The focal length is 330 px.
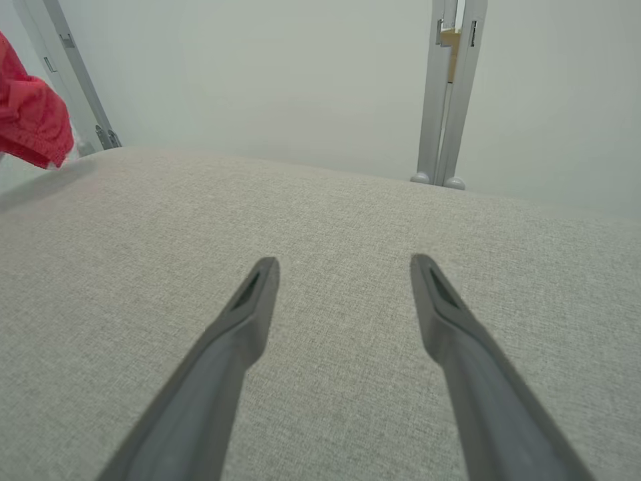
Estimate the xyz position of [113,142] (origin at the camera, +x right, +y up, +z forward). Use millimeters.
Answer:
(-672, 319, 1086)

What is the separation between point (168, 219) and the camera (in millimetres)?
330

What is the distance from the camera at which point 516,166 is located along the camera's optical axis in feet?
1.886

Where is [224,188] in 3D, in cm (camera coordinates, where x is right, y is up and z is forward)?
(-10.8, 5.9, 37.9)

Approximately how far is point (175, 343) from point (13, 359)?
113 millimetres

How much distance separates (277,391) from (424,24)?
57.7 cm

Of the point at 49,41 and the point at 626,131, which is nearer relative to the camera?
the point at 626,131

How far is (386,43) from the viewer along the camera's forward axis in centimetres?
55.8

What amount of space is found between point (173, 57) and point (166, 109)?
0.153 m

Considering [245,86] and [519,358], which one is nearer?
[519,358]

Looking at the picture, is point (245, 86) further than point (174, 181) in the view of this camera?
Yes

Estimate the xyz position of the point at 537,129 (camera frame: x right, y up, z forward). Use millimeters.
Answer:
(357, 183, 526)

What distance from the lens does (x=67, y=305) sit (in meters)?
0.251

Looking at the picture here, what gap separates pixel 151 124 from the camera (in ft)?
3.179

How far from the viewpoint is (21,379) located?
0.207 metres

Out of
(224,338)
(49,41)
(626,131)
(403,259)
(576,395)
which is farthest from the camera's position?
(49,41)

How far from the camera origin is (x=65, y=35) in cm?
89.2

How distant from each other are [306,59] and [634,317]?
64.0 cm

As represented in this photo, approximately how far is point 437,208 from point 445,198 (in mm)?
30

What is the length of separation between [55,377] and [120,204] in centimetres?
21.1

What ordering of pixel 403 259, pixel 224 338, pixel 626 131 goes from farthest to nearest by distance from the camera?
1. pixel 626 131
2. pixel 403 259
3. pixel 224 338

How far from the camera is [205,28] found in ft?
2.322

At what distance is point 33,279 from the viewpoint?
0.280 metres
